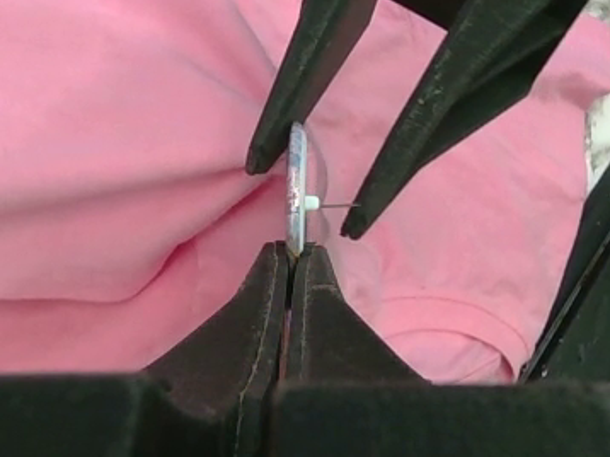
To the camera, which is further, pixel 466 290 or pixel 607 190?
pixel 607 190

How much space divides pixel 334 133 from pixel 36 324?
0.598 feet

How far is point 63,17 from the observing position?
288mm

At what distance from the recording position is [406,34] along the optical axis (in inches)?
16.48

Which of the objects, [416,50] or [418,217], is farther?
[416,50]

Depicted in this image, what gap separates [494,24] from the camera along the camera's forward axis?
13.5 cm

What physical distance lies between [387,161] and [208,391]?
85 mm

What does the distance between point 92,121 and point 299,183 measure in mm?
165

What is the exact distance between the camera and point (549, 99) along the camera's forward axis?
460mm

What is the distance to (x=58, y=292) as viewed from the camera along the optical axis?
27.1 centimetres

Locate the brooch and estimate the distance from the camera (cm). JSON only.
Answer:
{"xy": [299, 186], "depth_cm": 14.0}

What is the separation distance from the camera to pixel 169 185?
0.935 ft

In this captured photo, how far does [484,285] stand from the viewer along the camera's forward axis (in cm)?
38.6

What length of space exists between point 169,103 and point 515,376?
24.1 centimetres

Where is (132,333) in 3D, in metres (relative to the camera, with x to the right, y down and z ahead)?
(-0.074, 0.044, 0.292)

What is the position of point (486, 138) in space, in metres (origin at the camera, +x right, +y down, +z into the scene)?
(0.116, -0.058, 0.421)

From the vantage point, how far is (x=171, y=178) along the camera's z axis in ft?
0.928
